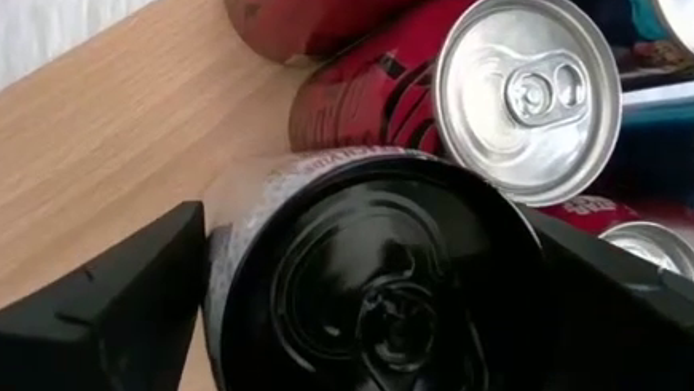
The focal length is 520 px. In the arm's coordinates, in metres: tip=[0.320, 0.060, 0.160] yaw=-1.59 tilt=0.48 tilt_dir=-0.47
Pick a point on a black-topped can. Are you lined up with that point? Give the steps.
Black-topped can: at (382, 283)
Where the gripper would land: (358, 234)
Offset right in the picture ≈ -0.005 m, after correcting for the viewing angle (in raw pixels, the point is right of the landing spot)
Offset up in the picture ≈ -0.005 m
Picture right, in the arm's axes = (cos(yaw), sin(yaw)) = (cos(-1.59), sin(-1.59)) = (-0.019, -1.000)
Picture up, in the arm's axes = (-sin(yaw), cos(yaw)) = (1.000, -0.019)
Move = offset right * picture right + offset up * picture up = -0.005 * (-0.019, -1.000) + (-0.005) * (1.000, -0.019) = (-0.005, 0.005) m
Goal = tip + move = (0.320, 0.060) + (-0.005, 0.005) = (0.315, 0.065) m
Length of the move = sqrt((-0.005)^2 + 0.005^2) = 0.007 m
Lined up (within 0.02 m)? 0.007 < 0.02, so yes
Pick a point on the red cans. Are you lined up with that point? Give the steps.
Red cans: at (525, 93)
Where the gripper would land: (358, 234)
Offset right in the picture ≈ 0.044 m
Offset up in the picture ≈ 0.033 m
Picture right, in the arm's axes = (cos(yaw), sin(yaw)) = (cos(-1.59), sin(-1.59)) = (-0.019, -1.000)
Picture up, in the arm's axes = (-sin(yaw), cos(yaw)) = (1.000, -0.019)
Move = offset right * picture right + offset up * picture up = 0.044 * (-0.019, -1.000) + 0.033 * (1.000, -0.019) = (0.032, -0.045) m
Goal = tip + move = (0.320, 0.060) + (0.032, -0.045) = (0.352, 0.015) m
Length of the move = sqrt(0.032^2 + (-0.045)^2) = 0.055 m
Lined up (within 0.02 m)? 0.055 >= 0.02, so no
